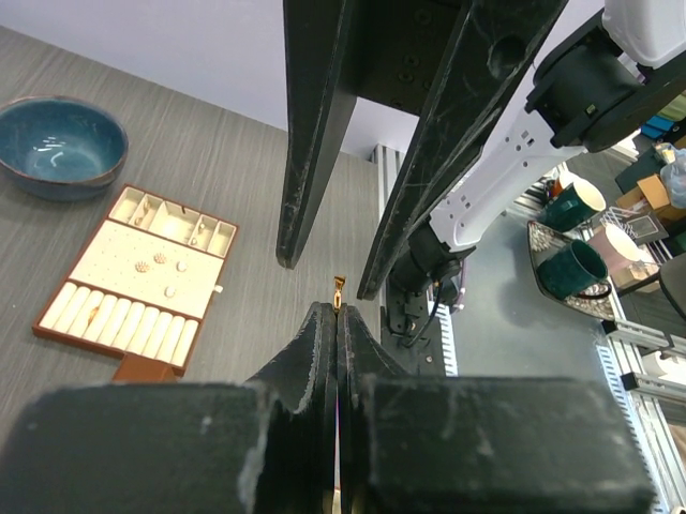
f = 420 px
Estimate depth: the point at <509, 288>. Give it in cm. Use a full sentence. Seen from the camera, the point at <509, 288> lies at a depth of 77.9 cm.
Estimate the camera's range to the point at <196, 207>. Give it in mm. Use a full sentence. Looking through the camera, the point at <196, 207> is about 596 mm away.
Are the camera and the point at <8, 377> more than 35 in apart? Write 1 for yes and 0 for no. 0
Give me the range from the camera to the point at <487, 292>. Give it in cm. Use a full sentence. The camera sees the point at <487, 292> at a depth of 74.7 cm.
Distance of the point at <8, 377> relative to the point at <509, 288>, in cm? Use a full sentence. The segment joining the point at <509, 288> and the point at <8, 377> has a length of 73.9 cm.
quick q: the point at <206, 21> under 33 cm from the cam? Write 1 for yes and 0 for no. 0
